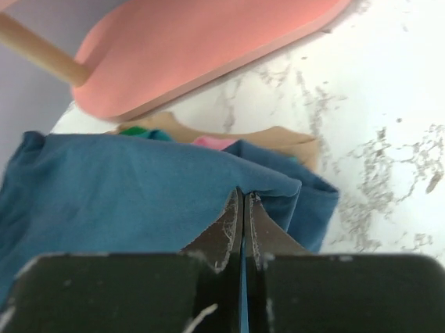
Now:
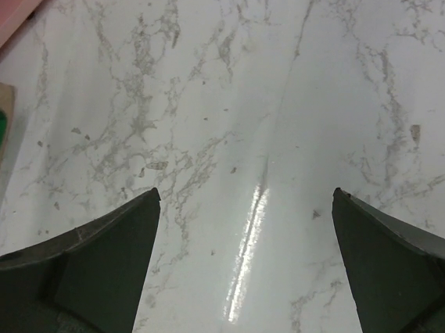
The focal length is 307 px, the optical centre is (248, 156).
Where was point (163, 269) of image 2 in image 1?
out of view
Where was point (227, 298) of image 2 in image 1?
out of view
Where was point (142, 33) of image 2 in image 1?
[381, 153]
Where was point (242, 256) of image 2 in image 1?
out of view
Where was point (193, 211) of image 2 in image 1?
out of view
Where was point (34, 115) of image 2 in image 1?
hidden
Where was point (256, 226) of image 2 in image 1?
out of view
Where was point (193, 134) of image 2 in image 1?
hidden
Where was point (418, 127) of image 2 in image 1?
out of view
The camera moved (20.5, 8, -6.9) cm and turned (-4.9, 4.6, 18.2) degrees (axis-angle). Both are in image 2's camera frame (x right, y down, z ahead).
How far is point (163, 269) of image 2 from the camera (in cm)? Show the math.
Match in image 1: out of view, so can't triangulate
Depth by eye ≈ 30.1 cm
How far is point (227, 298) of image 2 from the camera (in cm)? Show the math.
Match in image 1: out of view, so can't triangulate
Depth by eye ≈ 27.5 cm
